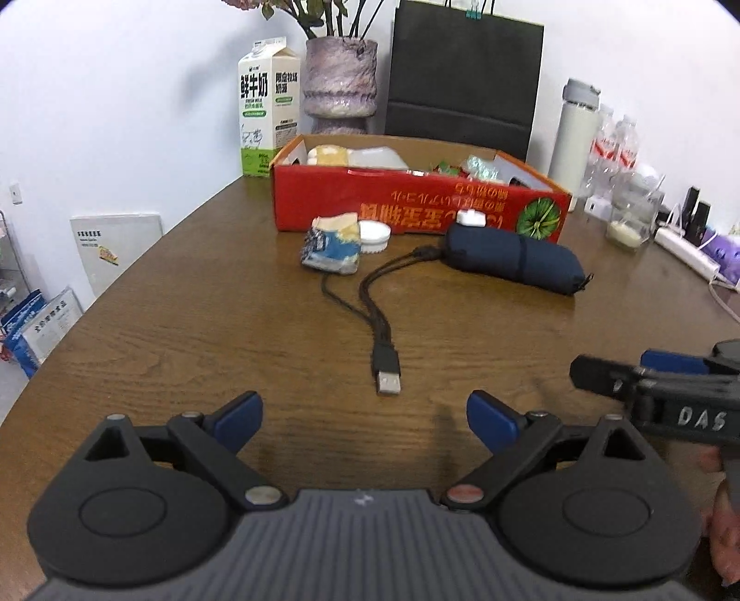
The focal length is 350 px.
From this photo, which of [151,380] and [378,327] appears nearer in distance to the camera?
[151,380]

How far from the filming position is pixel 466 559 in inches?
1.65

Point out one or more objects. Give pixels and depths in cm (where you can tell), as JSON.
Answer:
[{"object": "crumpled blue snack packet", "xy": [332, 246], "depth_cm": 28.9}, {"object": "small white charger", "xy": [472, 217], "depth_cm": 31.6}, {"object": "black USB cable", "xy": [384, 365]}, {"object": "milk carton", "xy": [266, 107], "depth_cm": 43.8}, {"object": "flower vase", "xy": [340, 83], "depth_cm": 47.6}, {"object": "black paper bag", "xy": [463, 74], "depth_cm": 46.2}]

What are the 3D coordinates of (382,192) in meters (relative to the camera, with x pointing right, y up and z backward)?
(0.015, 0.114, -0.323)

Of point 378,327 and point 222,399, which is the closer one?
point 222,399

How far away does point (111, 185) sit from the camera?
2.406 feet

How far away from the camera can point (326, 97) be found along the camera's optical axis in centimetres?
49.4

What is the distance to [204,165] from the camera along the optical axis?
701 mm

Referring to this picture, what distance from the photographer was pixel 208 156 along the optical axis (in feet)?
2.255

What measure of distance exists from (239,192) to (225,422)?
427 millimetres

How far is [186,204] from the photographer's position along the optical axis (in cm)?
76.5

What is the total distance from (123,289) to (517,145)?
607mm

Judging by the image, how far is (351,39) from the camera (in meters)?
0.429

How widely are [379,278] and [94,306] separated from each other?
256 millimetres

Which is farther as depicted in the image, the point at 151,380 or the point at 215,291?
the point at 215,291

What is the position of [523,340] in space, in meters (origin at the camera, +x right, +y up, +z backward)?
(0.114, -0.023, -0.234)

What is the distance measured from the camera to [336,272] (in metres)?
0.282

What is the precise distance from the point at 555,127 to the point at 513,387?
0.650 m
